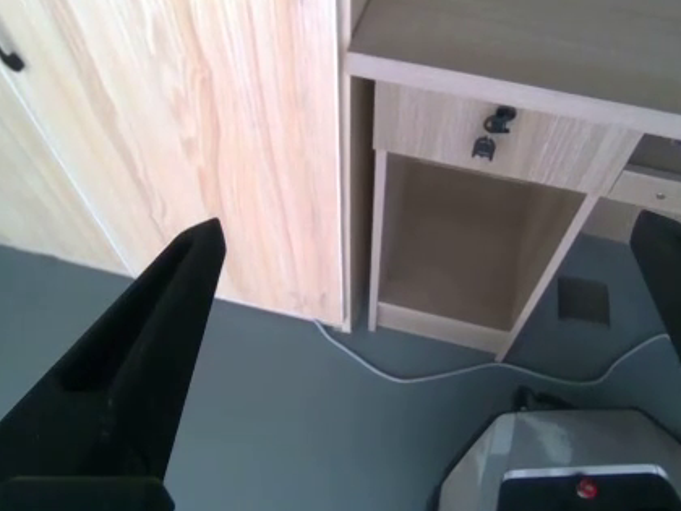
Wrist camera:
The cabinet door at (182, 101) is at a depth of 67.3 cm.
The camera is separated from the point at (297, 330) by 115.6 cm.
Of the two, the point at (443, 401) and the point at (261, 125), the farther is the point at (443, 401).
